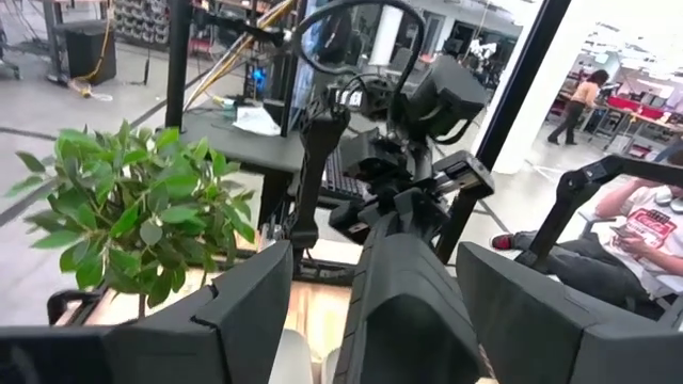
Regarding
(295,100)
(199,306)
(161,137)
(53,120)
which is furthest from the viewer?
(53,120)

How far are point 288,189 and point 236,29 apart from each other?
1.726 feet

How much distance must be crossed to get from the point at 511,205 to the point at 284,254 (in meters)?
3.836

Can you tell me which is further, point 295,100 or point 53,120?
point 53,120

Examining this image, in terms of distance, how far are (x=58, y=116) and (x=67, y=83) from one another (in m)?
0.826

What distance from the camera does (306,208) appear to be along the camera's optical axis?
2.448 feet

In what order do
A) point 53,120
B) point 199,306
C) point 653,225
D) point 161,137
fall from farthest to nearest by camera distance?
point 53,120, point 653,225, point 161,137, point 199,306

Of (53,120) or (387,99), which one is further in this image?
(53,120)

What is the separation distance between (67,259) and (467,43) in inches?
204.79

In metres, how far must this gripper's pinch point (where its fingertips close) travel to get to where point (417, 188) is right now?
0.236

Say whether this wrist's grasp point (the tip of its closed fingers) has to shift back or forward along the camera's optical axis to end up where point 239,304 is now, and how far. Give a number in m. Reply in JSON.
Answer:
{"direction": "back", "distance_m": 0.043}

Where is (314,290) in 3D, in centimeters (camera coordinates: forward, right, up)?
(84.7, -7.4, -23.4)

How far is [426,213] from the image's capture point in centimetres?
34.3

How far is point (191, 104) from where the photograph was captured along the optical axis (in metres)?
1.280

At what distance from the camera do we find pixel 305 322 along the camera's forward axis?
758 millimetres

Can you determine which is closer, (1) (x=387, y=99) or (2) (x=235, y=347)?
(2) (x=235, y=347)

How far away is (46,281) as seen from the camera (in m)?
1.675

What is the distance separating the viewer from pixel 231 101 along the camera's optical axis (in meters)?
1.321

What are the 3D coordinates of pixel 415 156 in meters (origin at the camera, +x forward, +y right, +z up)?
(0.366, 0.075, 0.041)

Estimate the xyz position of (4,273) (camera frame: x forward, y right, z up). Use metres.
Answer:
(1.660, -1.646, -0.379)

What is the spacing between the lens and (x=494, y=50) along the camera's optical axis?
466.6 cm

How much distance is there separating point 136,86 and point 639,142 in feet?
21.241

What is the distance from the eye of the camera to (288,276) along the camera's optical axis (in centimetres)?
10.0

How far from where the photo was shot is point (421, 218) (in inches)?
13.47

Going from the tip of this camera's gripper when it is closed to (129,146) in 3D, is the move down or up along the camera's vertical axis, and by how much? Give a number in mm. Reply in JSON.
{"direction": "up", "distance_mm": 74}

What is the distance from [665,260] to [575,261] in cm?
42.8

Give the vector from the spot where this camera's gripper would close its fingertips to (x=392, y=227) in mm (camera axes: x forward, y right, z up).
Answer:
(237, 38, -13)
